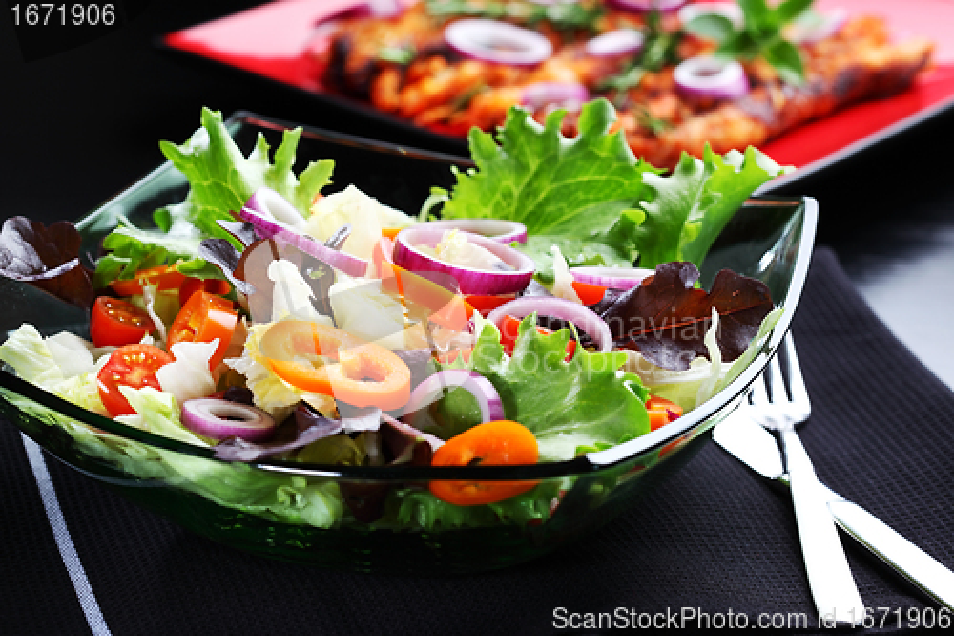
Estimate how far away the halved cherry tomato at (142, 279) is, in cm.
93.5
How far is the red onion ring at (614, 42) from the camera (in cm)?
143.2
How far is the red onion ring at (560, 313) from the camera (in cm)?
89.9
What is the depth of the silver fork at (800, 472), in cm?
90.6
